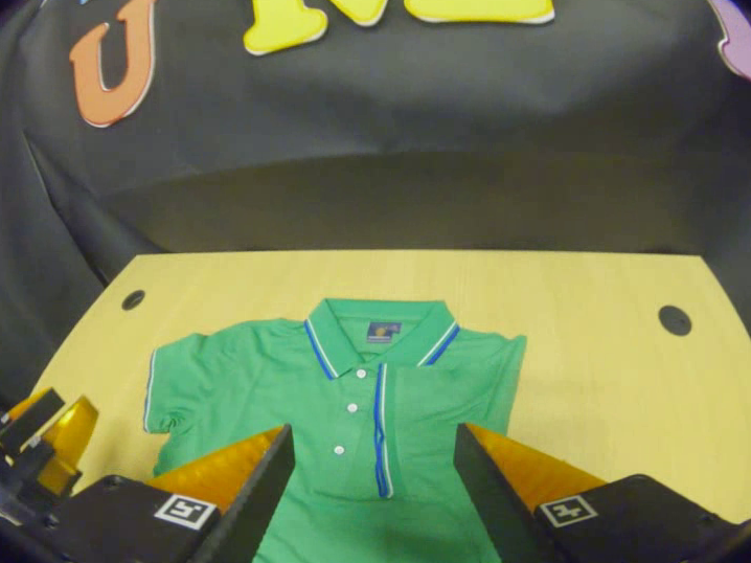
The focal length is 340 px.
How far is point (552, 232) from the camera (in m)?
0.414
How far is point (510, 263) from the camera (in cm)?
44.5
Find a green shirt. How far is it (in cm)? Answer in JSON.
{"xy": [372, 375], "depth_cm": 32.9}
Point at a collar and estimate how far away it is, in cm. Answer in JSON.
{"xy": [424, 343], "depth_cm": 34.9}
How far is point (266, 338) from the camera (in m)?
0.391
